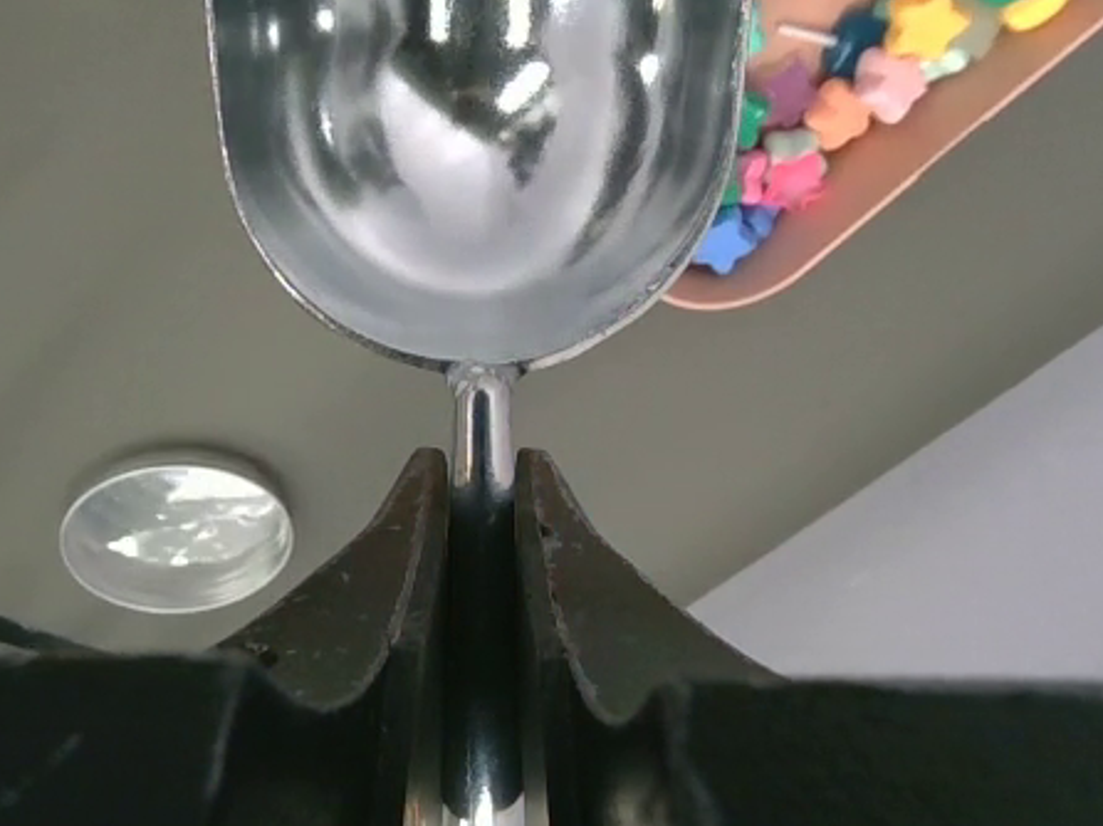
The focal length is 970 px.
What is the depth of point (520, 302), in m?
0.113
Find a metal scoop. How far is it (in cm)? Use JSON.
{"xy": [478, 35], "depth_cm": 10.1}
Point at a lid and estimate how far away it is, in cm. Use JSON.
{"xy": [176, 527], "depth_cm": 38.6}
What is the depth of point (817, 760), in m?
0.033
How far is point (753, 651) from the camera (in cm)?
53.2
